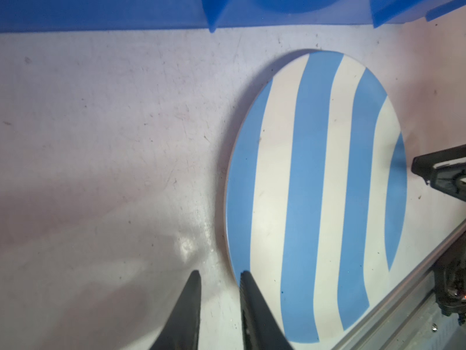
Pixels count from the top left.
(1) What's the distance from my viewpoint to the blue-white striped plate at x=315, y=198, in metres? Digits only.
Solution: 0.14
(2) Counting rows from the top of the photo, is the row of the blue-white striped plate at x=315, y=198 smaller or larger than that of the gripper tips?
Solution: smaller
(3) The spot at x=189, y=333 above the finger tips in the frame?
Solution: no
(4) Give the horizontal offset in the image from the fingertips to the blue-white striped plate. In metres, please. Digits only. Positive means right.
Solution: 0.07
